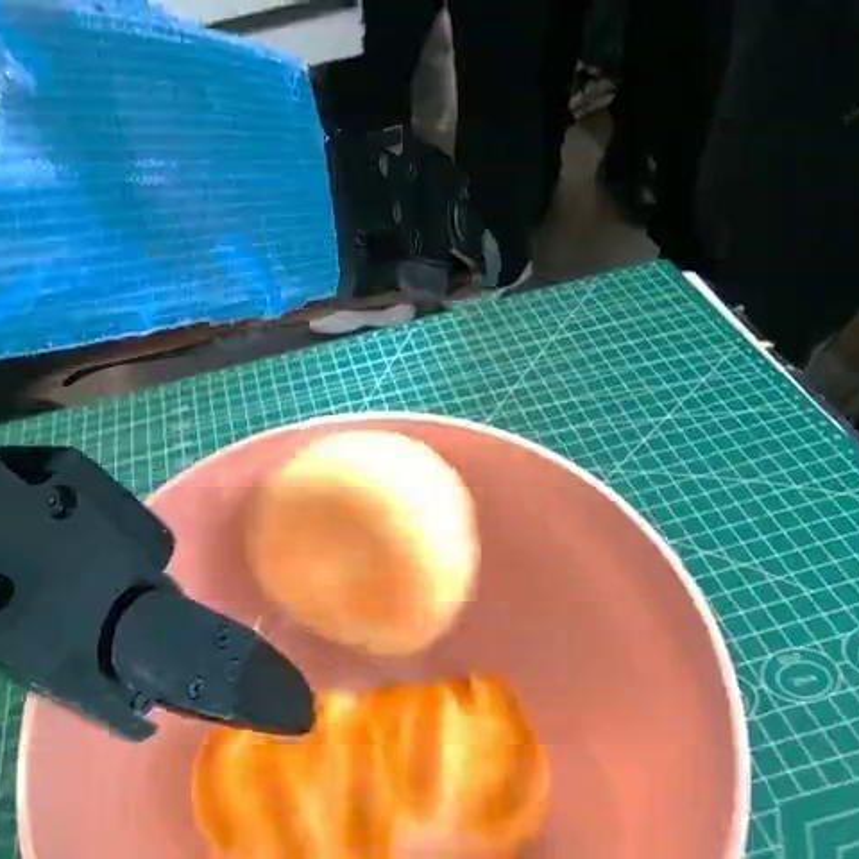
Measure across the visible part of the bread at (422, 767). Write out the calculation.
True span ≈ 11.0 cm
Opposite edges: (194, 767), (548, 767)
Apparent span = 548 − 194 = 354 px
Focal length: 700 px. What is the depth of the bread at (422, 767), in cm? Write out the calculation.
Depth = focal length × true span / apparent span = 700 × 11.0 / 354 = 21.8 cm
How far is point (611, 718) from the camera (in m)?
0.223
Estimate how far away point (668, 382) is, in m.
0.380
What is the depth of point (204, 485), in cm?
25.0
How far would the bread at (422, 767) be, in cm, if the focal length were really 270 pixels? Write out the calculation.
Depth = focal length × true span / apparent span = 270 × 11.0 / 354 = 8.4 cm
